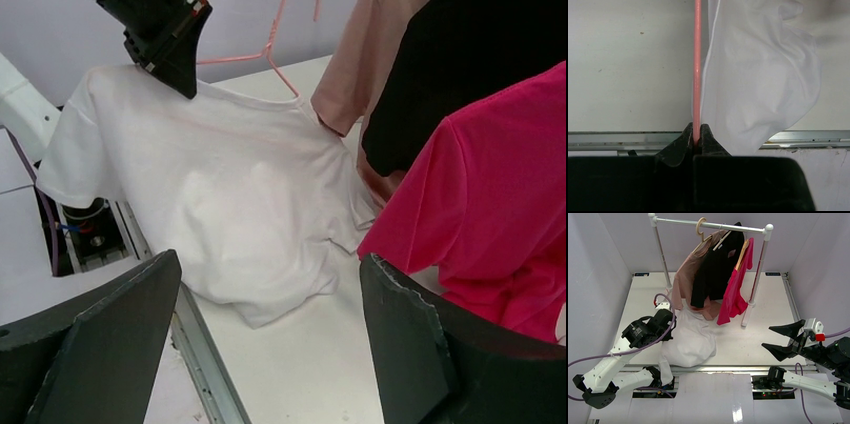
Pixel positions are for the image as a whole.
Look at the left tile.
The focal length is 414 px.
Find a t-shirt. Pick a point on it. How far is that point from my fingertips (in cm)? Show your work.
Where the fingertips would meet: pixel (268, 260), depth ≈ 14.9 cm
T-shirt: pixel (234, 177), depth ≈ 61.0 cm
Ahead = object depth - fingertip depth = 61.0 - 14.9 = 46.1 cm
Right of the fingertips ≈ -7.1 cm
Down from the fingertips ≈ -7.2 cm
Total distance = sqrt(ahead^2 + right^2 + down^2) = sqrt(46.1^2 + (-7.1)^2 + (-7.2)^2) = 47.2 cm
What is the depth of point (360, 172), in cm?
65.8
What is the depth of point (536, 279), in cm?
54.9
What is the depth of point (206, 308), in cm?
57.1
